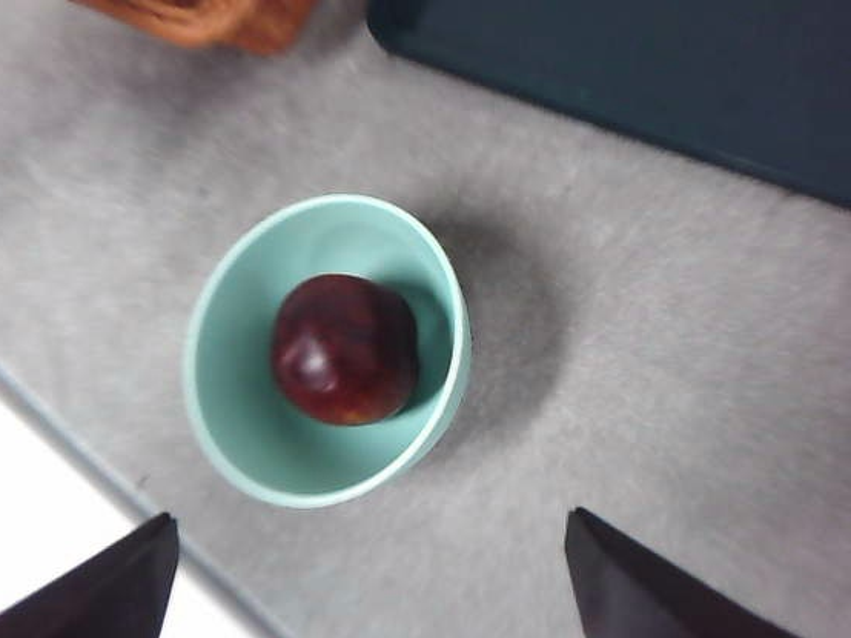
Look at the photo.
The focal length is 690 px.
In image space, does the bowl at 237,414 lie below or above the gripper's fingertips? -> Above
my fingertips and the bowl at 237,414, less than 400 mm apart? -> Yes
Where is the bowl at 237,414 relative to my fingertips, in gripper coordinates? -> 56 mm left, then 50 mm down, then 156 mm forward
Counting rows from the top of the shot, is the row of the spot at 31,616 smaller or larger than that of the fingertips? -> Larger
